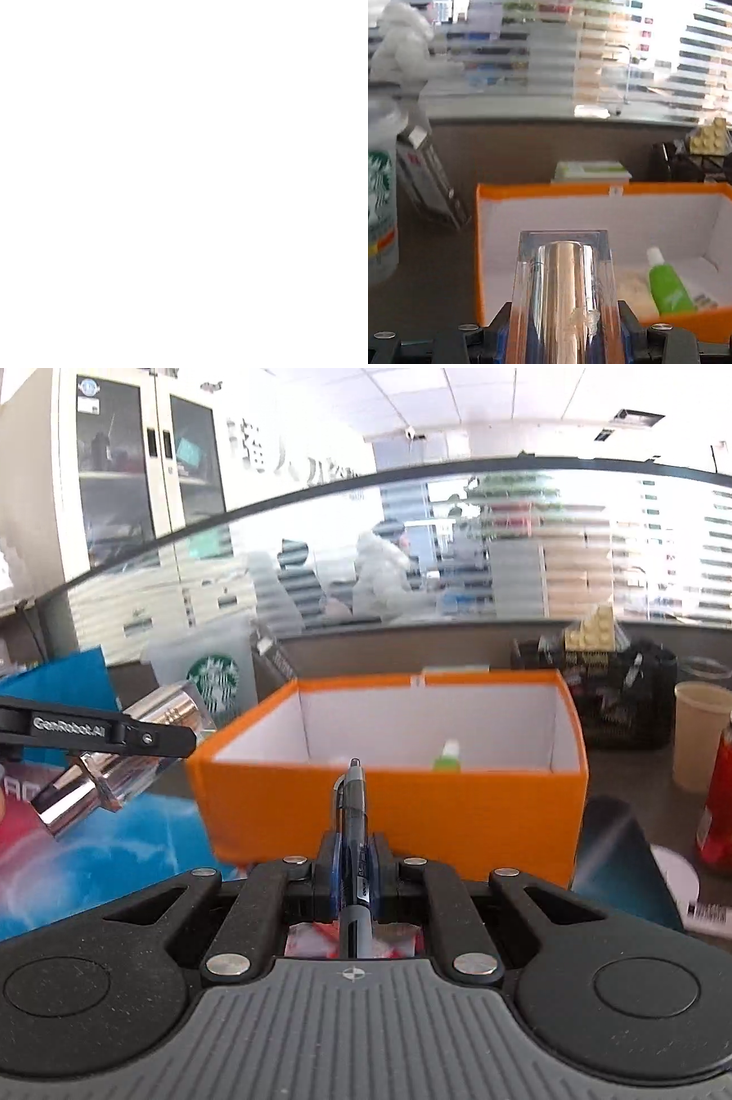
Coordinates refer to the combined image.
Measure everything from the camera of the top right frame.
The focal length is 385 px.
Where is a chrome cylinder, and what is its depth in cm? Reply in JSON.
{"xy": [564, 309], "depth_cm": 12.1}
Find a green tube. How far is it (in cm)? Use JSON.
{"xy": [667, 283], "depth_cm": 35.9}
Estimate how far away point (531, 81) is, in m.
0.487
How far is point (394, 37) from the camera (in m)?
0.414
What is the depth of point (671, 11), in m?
0.476
